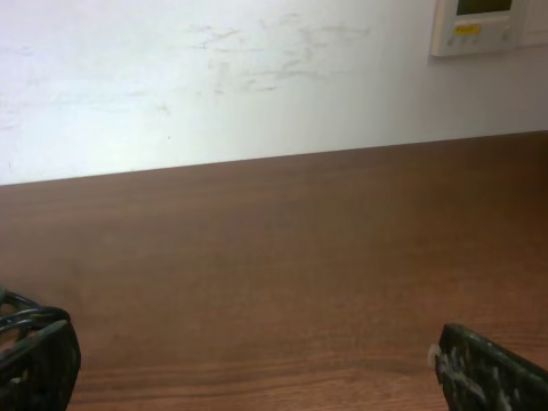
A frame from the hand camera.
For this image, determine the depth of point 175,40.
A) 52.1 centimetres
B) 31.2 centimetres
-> A) 52.1 centimetres
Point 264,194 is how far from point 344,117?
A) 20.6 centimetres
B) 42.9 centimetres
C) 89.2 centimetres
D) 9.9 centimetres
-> A) 20.6 centimetres
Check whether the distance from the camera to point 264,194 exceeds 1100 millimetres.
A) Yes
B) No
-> B) No
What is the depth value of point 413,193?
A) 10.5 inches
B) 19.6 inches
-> B) 19.6 inches
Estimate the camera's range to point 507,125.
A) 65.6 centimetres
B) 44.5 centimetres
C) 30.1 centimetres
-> A) 65.6 centimetres
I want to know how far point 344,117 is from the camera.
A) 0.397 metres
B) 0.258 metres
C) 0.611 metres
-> C) 0.611 metres
